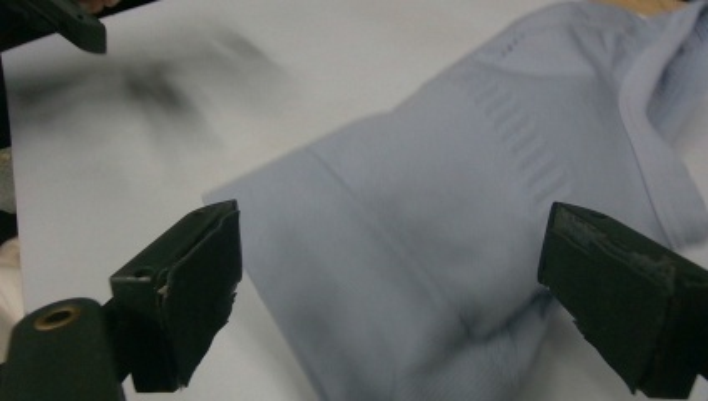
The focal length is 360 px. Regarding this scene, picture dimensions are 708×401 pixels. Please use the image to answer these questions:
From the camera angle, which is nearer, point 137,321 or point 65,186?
point 137,321

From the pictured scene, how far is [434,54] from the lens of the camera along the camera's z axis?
0.31m

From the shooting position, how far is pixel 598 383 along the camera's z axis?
0.457 feet

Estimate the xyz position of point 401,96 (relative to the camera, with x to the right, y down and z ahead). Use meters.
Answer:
(0.037, -0.080, 0.278)

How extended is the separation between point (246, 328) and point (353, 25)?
0.31 meters

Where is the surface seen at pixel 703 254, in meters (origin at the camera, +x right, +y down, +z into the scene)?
(0.163, 0.025, 0.168)

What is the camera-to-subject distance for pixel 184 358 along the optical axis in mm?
66

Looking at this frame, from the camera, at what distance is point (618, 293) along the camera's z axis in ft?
0.23

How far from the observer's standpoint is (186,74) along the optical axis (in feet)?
1.11

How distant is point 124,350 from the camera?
0.208ft

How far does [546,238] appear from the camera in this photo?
9.0 centimetres

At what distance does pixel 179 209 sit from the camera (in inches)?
8.86

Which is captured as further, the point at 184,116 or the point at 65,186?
the point at 184,116

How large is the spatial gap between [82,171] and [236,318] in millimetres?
182

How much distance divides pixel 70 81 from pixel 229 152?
0.771 ft

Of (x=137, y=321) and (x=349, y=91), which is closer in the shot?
(x=137, y=321)

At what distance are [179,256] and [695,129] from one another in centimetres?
29.1

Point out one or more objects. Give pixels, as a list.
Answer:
- garment [434, 219]
